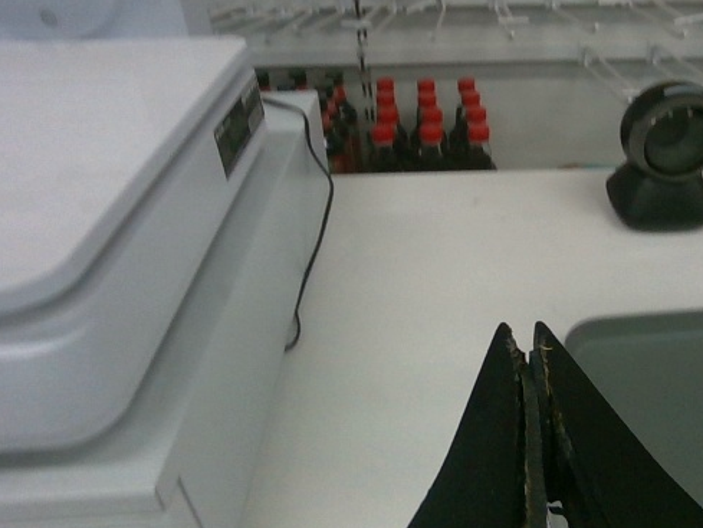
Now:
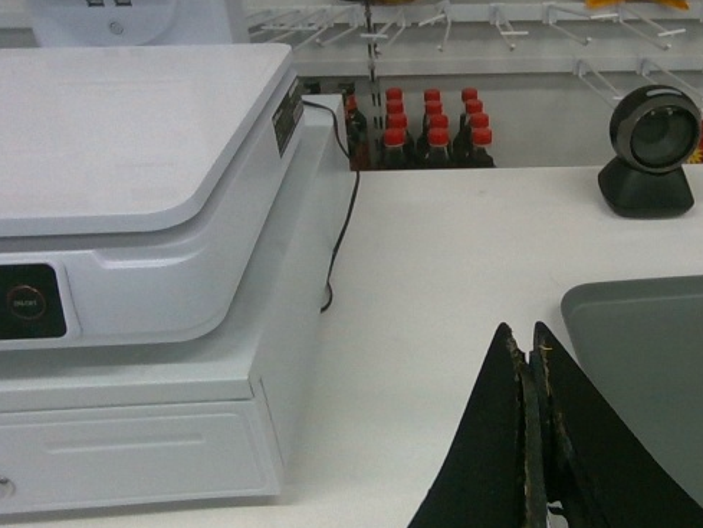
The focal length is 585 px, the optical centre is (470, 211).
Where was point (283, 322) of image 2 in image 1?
[222, 390]
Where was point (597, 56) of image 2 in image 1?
[604, 43]
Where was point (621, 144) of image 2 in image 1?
[634, 148]
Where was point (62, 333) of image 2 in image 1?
out of view
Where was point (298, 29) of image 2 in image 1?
[277, 15]
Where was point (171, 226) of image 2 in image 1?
[35, 303]
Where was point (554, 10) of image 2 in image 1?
out of view
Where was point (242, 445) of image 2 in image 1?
out of view
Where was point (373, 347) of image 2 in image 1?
[343, 396]
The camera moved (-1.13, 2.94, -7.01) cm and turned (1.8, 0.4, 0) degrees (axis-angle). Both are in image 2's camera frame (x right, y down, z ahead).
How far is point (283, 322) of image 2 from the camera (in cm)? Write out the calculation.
Match in image 1: (222, 390)
Lens distortion: small
Without the rotation = (222, 390) rotated by (-1.8, -0.4, 0) degrees = (215, 411)
Parallax in y = 411 - 322 = 89 px
Pixels from centre = 411 - 211 = 200 px
Depth = (focal length * move down - pixels from centre * move ahead) / parallax = (585 * 2.94 - 200 * (-7.01)) / 89 = (1719.9 - (-1402)) / 89 = 3121.9 / 89 = 35.1 cm
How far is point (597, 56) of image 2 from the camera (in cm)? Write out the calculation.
Match in image 1: (604, 43)
Lens distortion: small
Without the rotation = (604, 43) rotated by (-1.8, -0.4, 0) degrees = (599, 63)
Parallax in y = 63 - 56 = 7 px, too small to triangulate
Estimated depth: about 110.4 cm
